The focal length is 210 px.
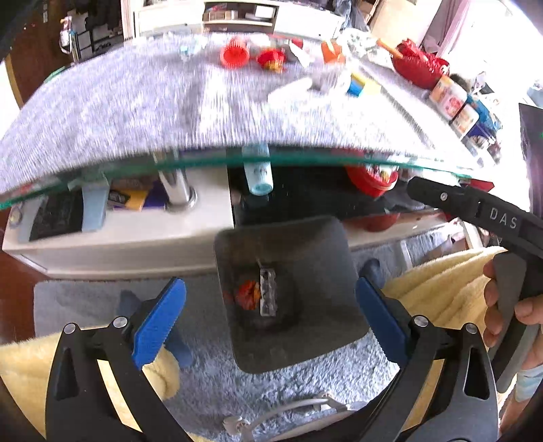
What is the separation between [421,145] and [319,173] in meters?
0.202

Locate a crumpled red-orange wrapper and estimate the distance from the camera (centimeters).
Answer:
(247, 294), 24.4 centimeters

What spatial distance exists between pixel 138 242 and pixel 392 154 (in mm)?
339

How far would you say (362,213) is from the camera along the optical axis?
1.190 feet

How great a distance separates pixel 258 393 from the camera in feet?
1.135

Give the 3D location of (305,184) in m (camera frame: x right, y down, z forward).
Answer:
(0.058, -0.060, 0.363)

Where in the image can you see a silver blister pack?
(268, 292)

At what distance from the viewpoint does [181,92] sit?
169 millimetres

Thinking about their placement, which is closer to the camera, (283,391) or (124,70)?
(124,70)

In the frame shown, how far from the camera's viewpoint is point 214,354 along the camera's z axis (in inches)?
14.79

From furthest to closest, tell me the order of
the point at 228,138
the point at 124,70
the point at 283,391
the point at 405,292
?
the point at 283,391 → the point at 405,292 → the point at 124,70 → the point at 228,138

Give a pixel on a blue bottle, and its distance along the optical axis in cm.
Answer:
(259, 173), 30.9 cm

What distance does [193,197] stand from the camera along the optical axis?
0.294 metres

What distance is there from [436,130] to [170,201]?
47.2cm

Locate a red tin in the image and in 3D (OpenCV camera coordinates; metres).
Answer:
(371, 176), at (0.182, -0.077, 0.350)

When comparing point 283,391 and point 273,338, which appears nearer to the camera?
point 273,338

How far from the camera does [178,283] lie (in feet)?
0.310

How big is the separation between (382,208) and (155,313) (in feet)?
1.370

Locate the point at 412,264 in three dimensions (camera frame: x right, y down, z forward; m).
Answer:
(0.474, 0.152, 0.579)

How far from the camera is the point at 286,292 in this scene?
25.4 cm

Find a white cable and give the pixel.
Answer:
(288, 408)

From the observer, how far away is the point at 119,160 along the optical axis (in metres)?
0.122

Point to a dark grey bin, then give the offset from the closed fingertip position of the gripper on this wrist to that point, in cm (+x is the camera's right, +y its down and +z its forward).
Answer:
[305, 346], offset (4.2, 12.7, 9.7)
